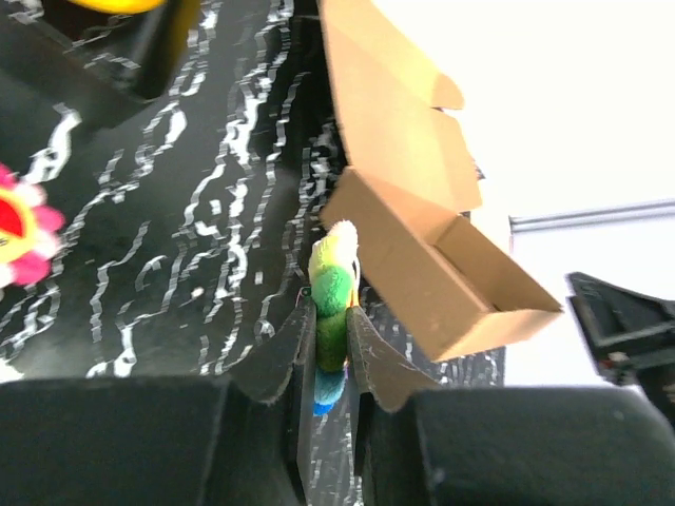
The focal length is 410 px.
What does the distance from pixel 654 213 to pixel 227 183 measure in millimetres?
876

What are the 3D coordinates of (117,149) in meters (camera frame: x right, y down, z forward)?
(-0.143, -0.070, 0.263)

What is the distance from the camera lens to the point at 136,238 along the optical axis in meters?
0.269

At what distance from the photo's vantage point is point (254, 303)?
341mm

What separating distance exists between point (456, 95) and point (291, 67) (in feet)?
1.124

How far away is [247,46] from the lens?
356 mm

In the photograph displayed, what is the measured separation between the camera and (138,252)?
26.9 cm

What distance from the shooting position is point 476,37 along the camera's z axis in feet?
1.899

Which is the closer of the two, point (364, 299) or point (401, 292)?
point (401, 292)

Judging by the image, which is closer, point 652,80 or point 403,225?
point 403,225

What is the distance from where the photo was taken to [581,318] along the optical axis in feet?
1.400

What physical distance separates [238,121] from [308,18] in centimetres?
16.6

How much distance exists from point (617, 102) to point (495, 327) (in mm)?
507

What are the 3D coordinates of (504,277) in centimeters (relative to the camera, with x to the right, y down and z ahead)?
(22.1, 2.8, 54.7)

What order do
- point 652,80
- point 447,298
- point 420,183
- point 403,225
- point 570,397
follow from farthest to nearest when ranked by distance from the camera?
1. point 652,80
2. point 420,183
3. point 403,225
4. point 447,298
5. point 570,397

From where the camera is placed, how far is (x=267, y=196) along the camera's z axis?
361 millimetres

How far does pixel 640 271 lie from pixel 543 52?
493mm

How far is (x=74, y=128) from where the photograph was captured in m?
0.245

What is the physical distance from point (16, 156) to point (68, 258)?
61mm

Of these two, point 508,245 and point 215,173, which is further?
point 508,245

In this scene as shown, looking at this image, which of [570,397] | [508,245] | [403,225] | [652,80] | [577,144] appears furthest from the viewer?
[508,245]

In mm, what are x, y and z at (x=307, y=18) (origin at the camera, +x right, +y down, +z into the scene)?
(-33, -248, 424)

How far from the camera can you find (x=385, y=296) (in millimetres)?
362
